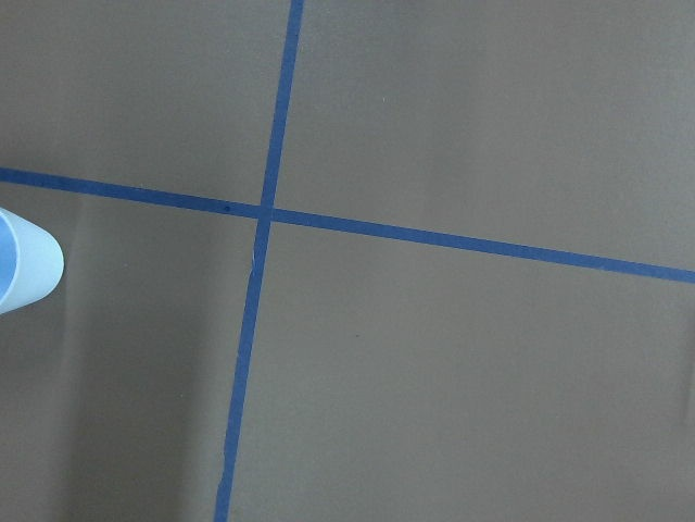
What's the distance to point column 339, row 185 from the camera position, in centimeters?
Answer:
Approximately 39.3 cm.
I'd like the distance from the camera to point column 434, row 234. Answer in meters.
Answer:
Approximately 0.401 m.
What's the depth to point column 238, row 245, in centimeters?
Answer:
Approximately 38.3 cm.
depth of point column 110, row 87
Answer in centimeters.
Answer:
Approximately 37.4 cm.
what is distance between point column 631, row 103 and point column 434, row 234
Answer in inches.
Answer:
Approximately 8.1 in.
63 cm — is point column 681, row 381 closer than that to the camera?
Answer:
Yes.
